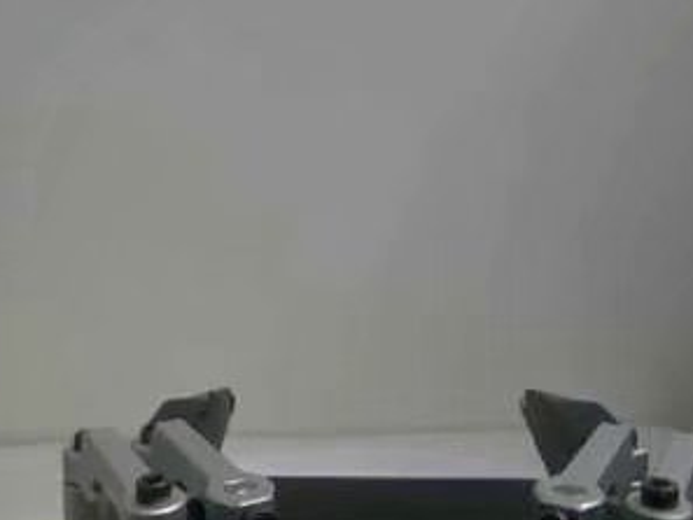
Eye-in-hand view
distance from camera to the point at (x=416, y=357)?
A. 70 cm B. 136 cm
A
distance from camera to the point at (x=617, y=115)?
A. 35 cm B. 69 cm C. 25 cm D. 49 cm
B
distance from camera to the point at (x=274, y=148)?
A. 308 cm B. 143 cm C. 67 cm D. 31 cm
C
